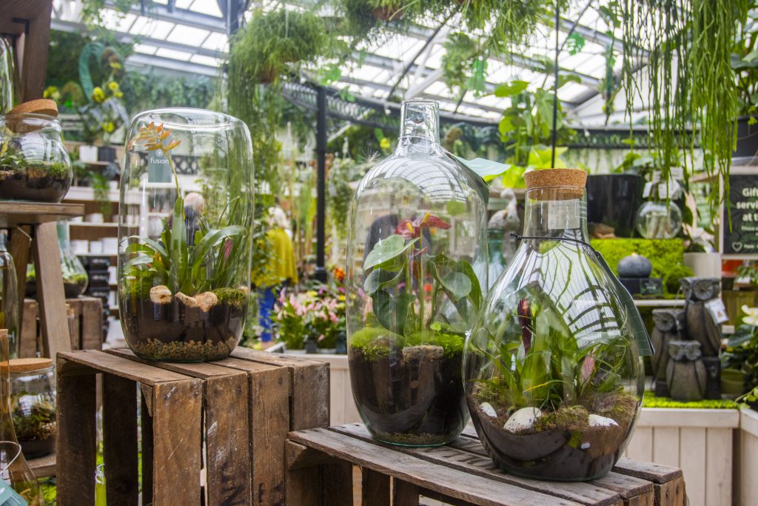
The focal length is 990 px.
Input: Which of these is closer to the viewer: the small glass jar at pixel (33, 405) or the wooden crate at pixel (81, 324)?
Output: the small glass jar
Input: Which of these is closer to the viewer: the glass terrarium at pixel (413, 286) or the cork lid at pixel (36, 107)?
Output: the glass terrarium
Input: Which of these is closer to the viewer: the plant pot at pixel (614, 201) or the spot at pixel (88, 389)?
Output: the spot at pixel (88, 389)
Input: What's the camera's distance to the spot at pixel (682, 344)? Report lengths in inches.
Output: 101.6 inches
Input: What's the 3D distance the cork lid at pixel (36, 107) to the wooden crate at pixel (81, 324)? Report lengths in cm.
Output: 119.2 centimetres
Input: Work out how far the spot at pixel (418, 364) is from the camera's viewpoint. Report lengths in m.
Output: 1.591 metres
